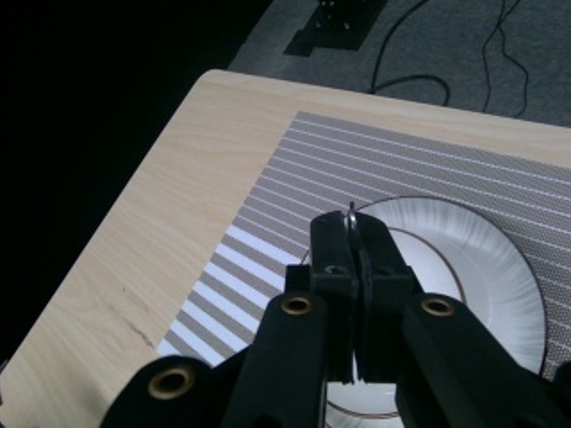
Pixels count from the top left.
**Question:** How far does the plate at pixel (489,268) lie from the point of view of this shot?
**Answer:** 0.27 metres.

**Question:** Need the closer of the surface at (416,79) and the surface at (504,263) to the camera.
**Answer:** The surface at (504,263).

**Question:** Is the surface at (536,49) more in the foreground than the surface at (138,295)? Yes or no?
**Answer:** No.

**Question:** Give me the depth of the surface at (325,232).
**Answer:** 0.10 metres.

